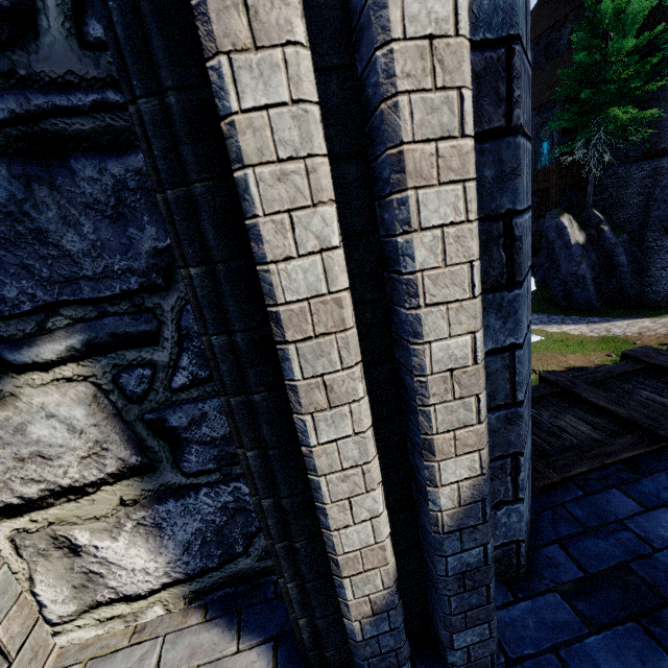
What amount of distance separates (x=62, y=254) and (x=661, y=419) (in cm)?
361

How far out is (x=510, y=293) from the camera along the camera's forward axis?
1209 mm

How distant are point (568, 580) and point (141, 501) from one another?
2042 millimetres

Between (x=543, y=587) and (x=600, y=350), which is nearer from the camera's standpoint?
(x=543, y=587)

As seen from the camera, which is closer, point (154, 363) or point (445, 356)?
point (445, 356)

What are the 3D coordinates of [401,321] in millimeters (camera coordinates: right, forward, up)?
(189, 936, 34)

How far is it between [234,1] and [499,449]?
162 centimetres

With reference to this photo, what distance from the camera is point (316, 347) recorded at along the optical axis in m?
0.86

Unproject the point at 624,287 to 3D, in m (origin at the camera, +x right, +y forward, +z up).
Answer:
(18.00, 20.69, 2.88)

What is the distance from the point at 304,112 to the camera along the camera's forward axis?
0.72 metres

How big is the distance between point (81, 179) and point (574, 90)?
2719cm

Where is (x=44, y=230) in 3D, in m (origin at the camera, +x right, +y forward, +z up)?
(-1.05, 1.21, 0.38)

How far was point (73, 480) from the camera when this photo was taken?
1.48 meters

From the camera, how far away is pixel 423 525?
1199mm

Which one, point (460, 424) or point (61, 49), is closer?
point (460, 424)

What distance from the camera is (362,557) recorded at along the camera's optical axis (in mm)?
1084

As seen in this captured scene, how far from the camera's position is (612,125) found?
17.5 m

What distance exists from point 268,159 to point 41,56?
1022mm

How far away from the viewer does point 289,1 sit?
662 mm

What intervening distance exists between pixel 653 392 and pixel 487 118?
9.84 feet

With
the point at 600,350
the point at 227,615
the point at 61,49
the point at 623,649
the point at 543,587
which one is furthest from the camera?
the point at 600,350

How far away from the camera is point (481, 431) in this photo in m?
1.00

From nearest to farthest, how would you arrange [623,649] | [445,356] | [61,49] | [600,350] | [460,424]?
[445,356] → [460,424] → [61,49] → [623,649] → [600,350]
